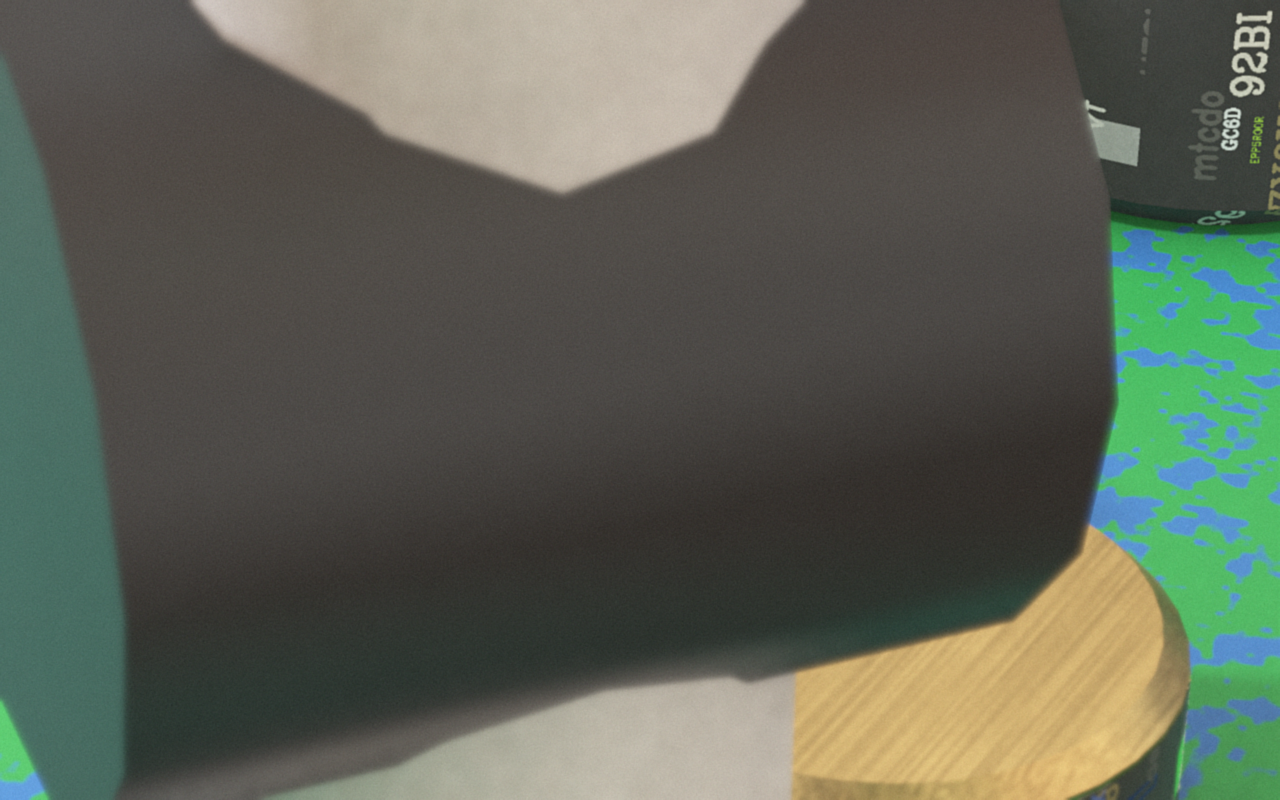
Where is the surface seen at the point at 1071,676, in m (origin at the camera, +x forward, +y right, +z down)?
(0.505, 0.057, 0.037)

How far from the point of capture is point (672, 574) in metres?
0.329

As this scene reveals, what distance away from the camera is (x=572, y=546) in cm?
32.1

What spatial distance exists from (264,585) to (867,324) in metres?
0.056

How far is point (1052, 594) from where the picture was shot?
522 millimetres

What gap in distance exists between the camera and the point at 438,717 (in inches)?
13.11

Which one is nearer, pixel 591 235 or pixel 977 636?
pixel 591 235

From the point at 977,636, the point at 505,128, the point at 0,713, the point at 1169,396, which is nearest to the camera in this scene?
the point at 505,128

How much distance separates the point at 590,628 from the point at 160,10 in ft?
0.211

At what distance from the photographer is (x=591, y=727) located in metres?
0.344

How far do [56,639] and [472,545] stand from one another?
0.043m

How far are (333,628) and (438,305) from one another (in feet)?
0.094

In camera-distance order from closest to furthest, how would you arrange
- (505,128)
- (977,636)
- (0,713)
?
(505,128), (977,636), (0,713)

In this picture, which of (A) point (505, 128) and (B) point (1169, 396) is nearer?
(A) point (505, 128)

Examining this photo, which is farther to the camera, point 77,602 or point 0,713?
point 0,713

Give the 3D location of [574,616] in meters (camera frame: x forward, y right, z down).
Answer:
(0.328, -0.006, 0.019)

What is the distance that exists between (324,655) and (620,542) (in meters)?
0.027

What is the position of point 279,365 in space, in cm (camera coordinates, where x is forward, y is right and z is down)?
(30.6, -2.9, -0.3)

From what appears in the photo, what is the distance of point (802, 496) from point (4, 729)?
0.821 ft

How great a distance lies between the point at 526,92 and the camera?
311mm

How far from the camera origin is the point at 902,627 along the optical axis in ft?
1.163

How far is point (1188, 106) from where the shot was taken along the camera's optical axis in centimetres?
67.0

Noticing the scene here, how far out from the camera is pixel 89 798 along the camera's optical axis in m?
0.335
